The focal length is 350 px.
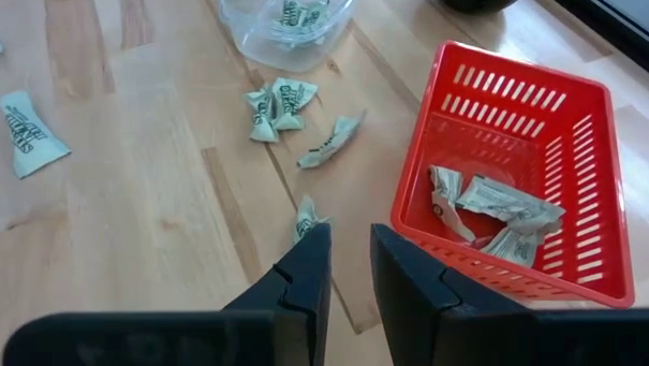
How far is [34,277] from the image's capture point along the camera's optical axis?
0.196 m

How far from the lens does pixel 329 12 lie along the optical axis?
13.25 inches

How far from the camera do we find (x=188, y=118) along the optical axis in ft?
0.861

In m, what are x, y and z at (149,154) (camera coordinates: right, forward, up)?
(-0.122, 0.244, 0.020)

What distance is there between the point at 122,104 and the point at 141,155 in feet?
0.173

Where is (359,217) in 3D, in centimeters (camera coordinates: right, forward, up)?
(2.3, 22.9, -2.2)

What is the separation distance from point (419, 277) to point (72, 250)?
0.707 ft

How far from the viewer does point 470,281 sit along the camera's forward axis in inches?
2.81

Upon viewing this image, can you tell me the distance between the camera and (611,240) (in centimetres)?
17.3

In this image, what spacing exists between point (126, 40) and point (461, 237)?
0.315 meters

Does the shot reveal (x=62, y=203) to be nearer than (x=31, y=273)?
No

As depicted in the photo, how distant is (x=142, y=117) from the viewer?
26.0cm

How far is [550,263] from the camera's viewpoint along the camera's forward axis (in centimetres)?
20.5

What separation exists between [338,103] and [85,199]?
18.9 centimetres

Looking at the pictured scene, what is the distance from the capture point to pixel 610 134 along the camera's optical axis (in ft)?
0.669

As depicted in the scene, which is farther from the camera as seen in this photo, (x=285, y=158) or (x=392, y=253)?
(x=285, y=158)

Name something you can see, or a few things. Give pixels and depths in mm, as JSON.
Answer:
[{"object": "red basket", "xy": [520, 152], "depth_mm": 263}]

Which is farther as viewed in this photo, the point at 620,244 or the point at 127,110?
the point at 127,110
